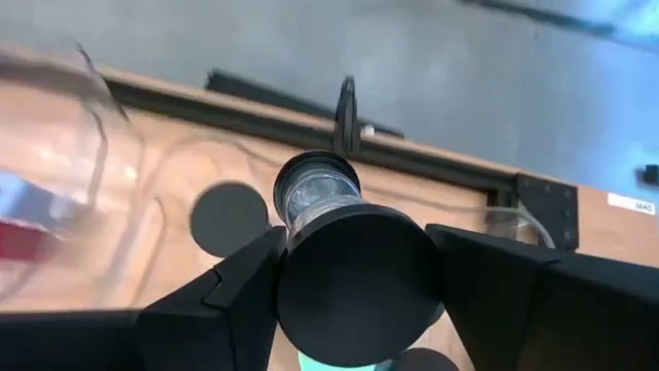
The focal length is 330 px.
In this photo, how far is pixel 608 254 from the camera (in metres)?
0.32

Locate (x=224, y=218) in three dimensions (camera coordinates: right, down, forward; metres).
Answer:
(-0.061, 0.020, 0.199)

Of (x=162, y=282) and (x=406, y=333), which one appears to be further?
(x=162, y=282)

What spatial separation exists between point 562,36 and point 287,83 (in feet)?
4.46

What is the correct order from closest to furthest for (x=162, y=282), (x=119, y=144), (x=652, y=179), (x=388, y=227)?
(x=388, y=227), (x=162, y=282), (x=119, y=144), (x=652, y=179)

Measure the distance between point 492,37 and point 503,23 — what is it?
0.12 m

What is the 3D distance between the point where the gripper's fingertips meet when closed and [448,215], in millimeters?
239

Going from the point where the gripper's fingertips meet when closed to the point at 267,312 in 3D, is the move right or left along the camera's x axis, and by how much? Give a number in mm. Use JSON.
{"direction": "left", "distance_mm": 25}

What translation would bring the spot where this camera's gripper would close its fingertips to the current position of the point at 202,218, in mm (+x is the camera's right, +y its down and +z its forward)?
(-85, 2, 89)

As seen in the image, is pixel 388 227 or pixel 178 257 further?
pixel 178 257

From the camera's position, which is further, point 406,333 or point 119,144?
point 119,144

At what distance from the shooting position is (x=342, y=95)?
31.2cm

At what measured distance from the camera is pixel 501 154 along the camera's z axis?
1343 mm

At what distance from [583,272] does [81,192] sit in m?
0.36

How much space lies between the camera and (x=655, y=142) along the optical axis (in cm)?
145.4

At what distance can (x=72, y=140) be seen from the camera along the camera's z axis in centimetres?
31.3

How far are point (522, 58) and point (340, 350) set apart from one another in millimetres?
1804

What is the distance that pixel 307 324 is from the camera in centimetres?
8.8

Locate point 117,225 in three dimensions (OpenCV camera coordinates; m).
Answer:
(-0.185, 0.036, 0.293)

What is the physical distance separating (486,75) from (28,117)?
1571mm

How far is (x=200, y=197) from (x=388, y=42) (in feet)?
4.74

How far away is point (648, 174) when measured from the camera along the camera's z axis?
4.532 feet

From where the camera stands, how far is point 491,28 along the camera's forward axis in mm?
1564

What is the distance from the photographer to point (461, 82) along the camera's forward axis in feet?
4.71

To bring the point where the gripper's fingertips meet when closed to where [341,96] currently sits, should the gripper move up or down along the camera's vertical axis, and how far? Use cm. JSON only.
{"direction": "up", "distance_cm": 10.1}

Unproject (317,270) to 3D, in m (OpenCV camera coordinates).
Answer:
(-0.003, 0.022, 0.087)

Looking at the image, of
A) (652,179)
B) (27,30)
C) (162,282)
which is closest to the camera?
(162,282)
